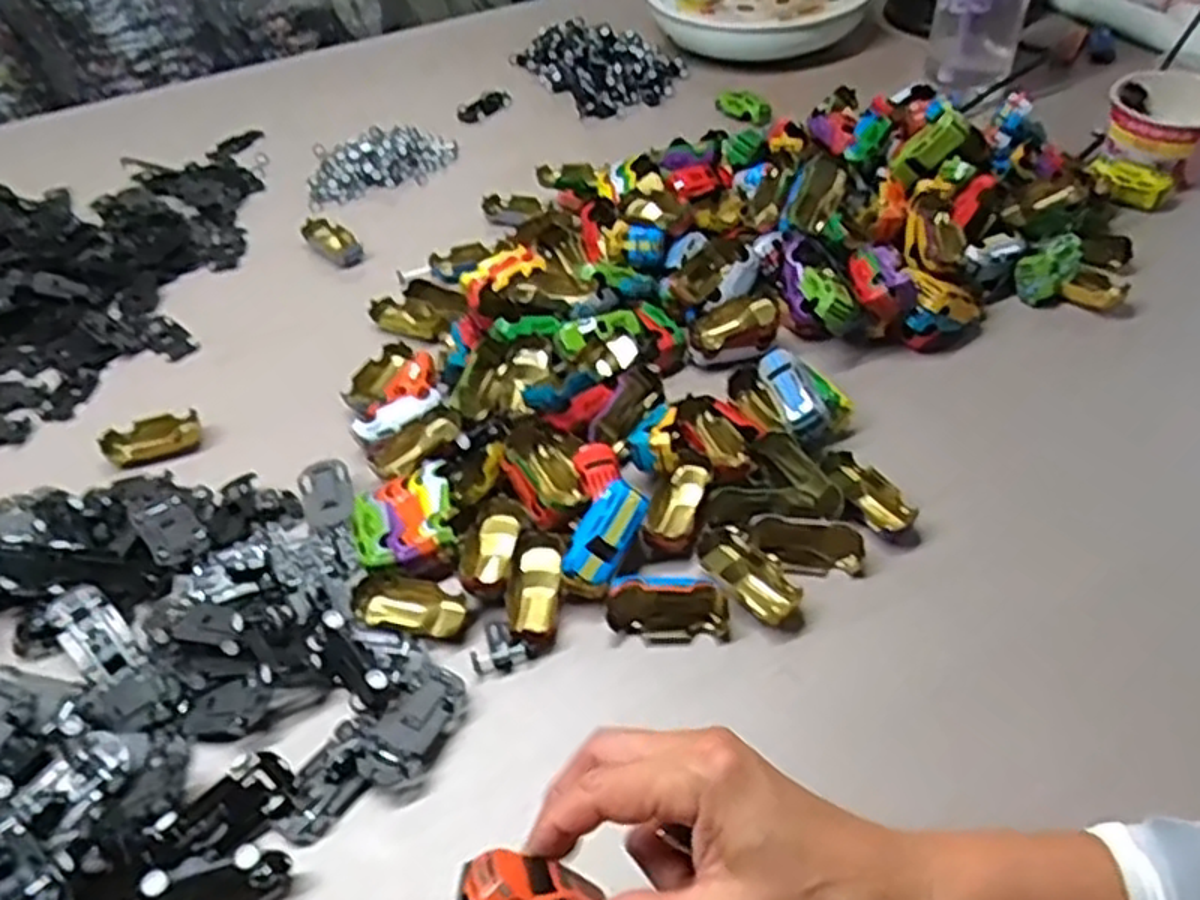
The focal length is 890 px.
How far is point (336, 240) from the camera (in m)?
0.781
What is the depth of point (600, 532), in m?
0.503
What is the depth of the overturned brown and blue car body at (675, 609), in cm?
49.3
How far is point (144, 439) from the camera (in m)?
0.613
